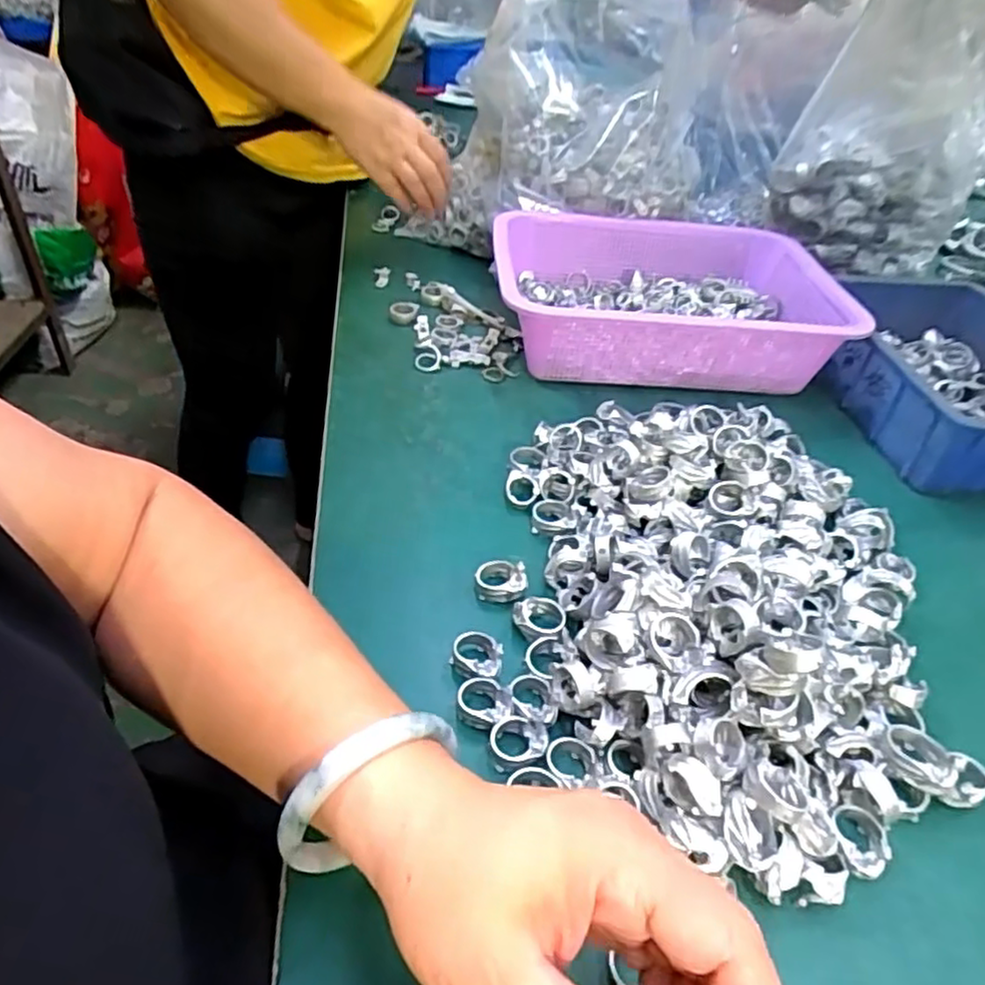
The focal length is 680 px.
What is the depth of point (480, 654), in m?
0.35
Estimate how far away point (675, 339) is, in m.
0.59
